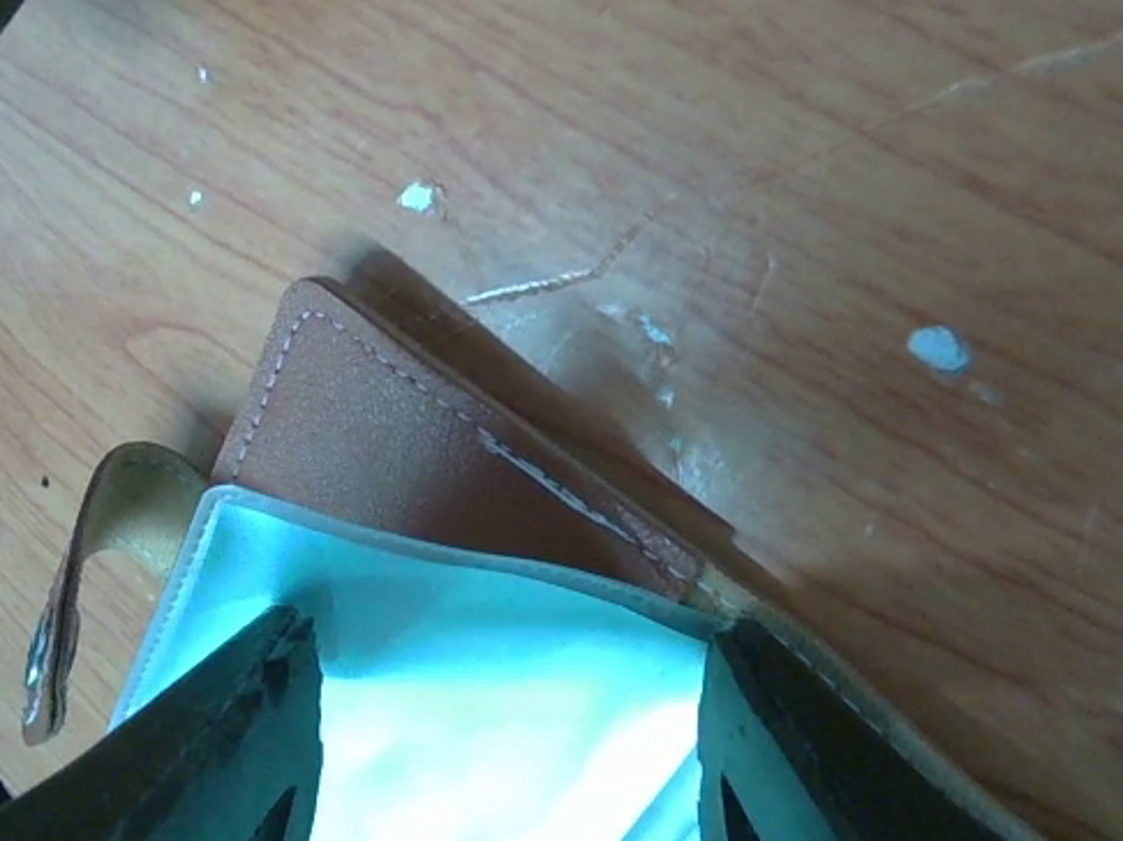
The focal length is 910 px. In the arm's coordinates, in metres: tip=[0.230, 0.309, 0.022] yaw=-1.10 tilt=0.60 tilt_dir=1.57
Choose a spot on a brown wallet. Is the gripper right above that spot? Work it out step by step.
Brown wallet: at (359, 428)
Where the gripper would land: (554, 622)
Offset right in the image: about -0.028 m
Offset up in the image: about 0.018 m
Image right, in the arm's axes = (cos(yaw), sin(yaw)) = (cos(-1.10), sin(-1.10)) = (0.454, -0.891)
Image up, in the arm's axes = (-sin(yaw), cos(yaw)) = (0.891, 0.454)
Move = offset right * image right + offset up * image up = -0.028 * (0.454, -0.891) + 0.018 * (0.891, 0.454) = (0.003, 0.033) m
Target = tip + move = (0.230, 0.309) + (0.003, 0.033) = (0.233, 0.342) m
Distance to move = sqrt(0.003^2 + 0.033^2) = 0.033 m
Lined up (within 0.02 m)? 0.033 >= 0.02, so no
